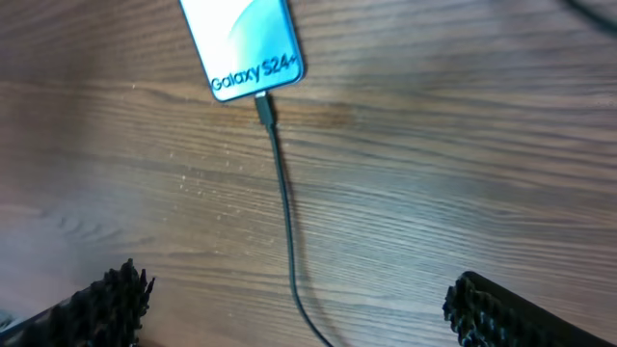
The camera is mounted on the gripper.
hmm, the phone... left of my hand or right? left
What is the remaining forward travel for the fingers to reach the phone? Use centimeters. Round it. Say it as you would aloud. fifteen centimetres
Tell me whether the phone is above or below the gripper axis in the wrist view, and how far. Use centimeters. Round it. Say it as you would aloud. up by seven centimetres
